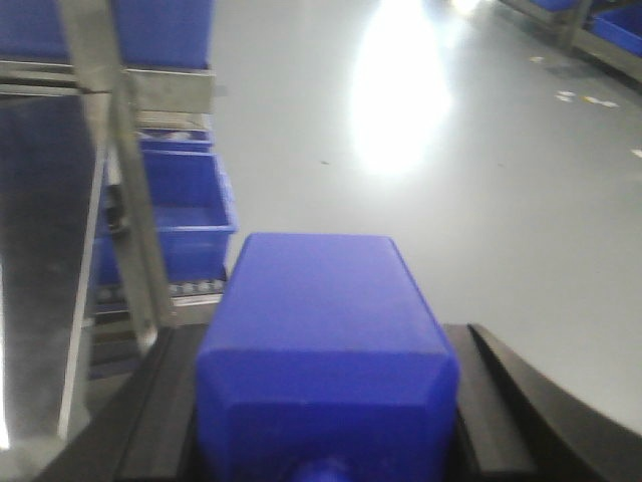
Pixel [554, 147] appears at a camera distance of 2.50 m.
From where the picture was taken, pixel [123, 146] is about 0.68 m away.
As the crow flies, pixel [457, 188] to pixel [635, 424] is 1.08 m.
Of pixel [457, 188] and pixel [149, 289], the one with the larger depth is pixel [457, 188].
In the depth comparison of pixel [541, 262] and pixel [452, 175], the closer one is pixel [541, 262].
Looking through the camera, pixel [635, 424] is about 1.23 m away.
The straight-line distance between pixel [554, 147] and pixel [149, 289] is 2.28 m.
